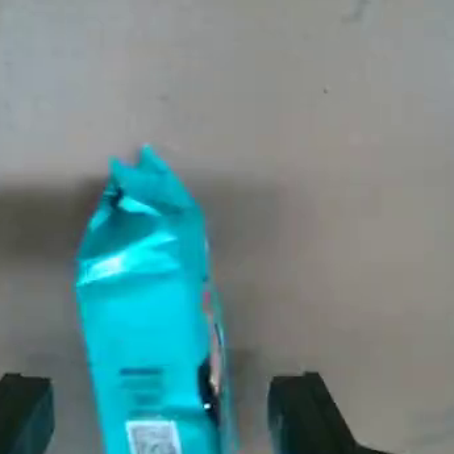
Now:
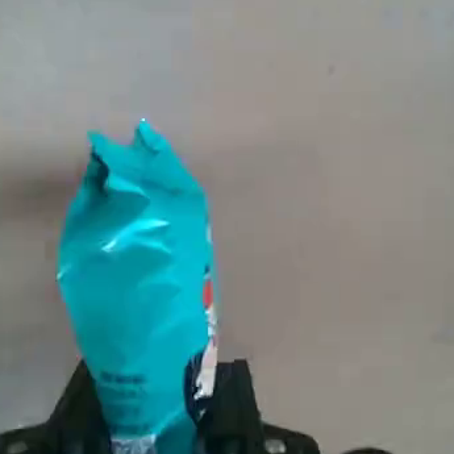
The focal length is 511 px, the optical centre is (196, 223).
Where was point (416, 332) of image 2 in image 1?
[375, 437]
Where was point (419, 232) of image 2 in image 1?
[385, 306]
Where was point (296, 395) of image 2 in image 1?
out of view
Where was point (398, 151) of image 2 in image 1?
[361, 199]
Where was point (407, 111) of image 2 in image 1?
[376, 147]
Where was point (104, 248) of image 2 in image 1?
moved
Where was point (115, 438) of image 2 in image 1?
moved
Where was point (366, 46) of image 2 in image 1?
[324, 58]
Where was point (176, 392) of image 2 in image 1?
moved
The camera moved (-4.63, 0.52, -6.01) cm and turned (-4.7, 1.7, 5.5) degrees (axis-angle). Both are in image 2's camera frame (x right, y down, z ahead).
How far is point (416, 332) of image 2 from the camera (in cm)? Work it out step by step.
Same point in image 1: (375, 437)
Lens distortion: small
Corrected for the turn = (375, 437) rotated by (4.7, -1.7, -5.5) degrees = (370, 371)
Shift in x = 370 - 416 = -46 px
Pixels from centre = 370 - 196 = 174 px
Depth = (focal length * move right - pixels from centre * move ahead) / shift = (511 * (-4.63) - 174 * (-6.01)) / (-46) = (-2365.93 - (-1045.74)) / (-46) = -1320.19 / (-46) = 28.7 cm
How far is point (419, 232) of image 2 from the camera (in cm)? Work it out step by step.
Same point in image 1: (385, 306)
Lens distortion: small
Corrected for the turn = (385, 306) rotated by (4.7, -1.7, -5.5) degrees = (371, 246)
Shift in x = 371 - 419 = -48 px
Pixels from centre = 371 - 196 = 175 px
Depth = (focal length * move right - pixels from centre * move ahead) / shift = (511 * (-4.63) - 175 * (-6.01)) / (-48) = (-2365.93 - (-1051.75)) / (-48) = -1314.18 / (-48) = 27.4 cm
